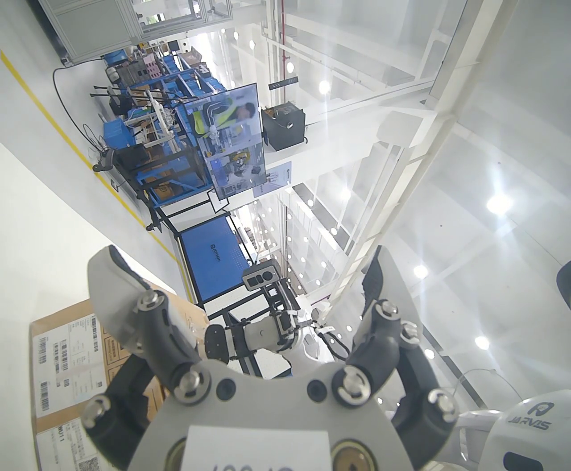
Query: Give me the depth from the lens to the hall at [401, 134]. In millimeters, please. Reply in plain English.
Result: The z-distance from the camera to the hall at [401, 134] is 4162 millimeters.
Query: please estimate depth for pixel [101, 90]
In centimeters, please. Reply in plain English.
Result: Pixel [101, 90] lies at roughly 291.5 centimeters from the camera.
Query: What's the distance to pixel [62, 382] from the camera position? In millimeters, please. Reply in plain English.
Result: Looking through the camera, pixel [62, 382] is about 223 millimeters away.
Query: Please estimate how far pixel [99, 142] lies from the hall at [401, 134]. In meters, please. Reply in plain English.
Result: distance from pixel [99, 142] to the hall at [401, 134] is roughly 5.003 meters
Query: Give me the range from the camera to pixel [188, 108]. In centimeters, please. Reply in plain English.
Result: The distance from the camera to pixel [188, 108] is 214.8 centimeters.
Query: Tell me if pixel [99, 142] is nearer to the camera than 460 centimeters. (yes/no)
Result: Yes
